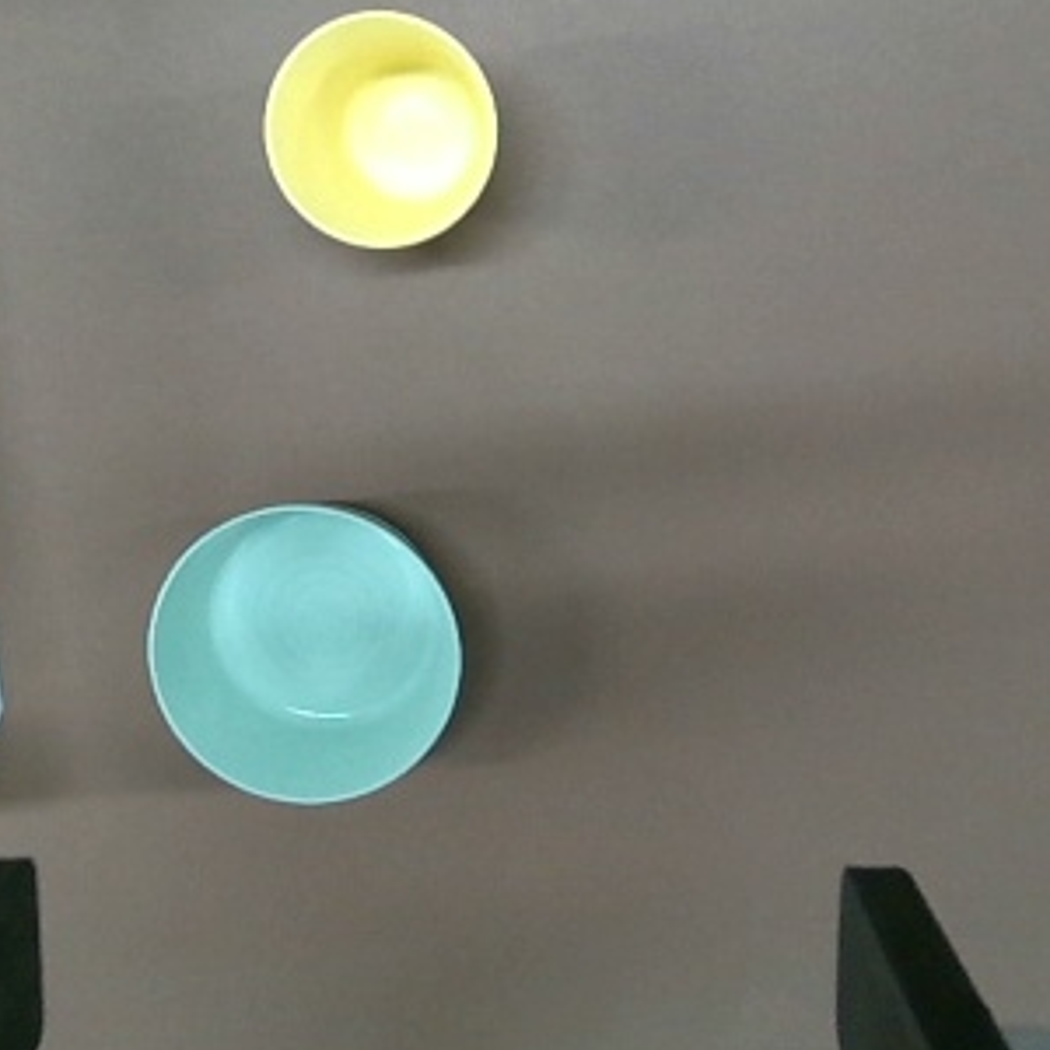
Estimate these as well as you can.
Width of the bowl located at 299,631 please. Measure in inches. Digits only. 4.8
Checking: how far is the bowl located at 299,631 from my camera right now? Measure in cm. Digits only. 56.4
